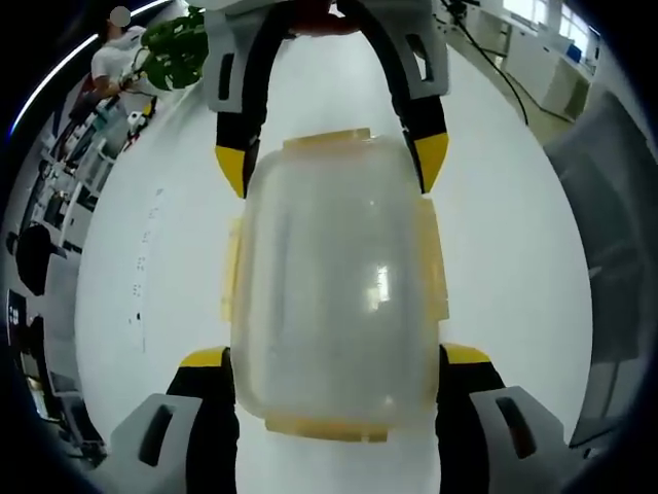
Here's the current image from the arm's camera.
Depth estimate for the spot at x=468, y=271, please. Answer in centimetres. Roughly 15.6 centimetres
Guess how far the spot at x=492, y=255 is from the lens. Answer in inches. Roughly 6.1 inches
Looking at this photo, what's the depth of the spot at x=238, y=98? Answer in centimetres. Roughly 9.3 centimetres
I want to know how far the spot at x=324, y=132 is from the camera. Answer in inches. Roughly 9.3 inches
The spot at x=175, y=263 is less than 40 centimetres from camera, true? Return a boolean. True
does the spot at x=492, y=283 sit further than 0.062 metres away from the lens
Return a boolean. True
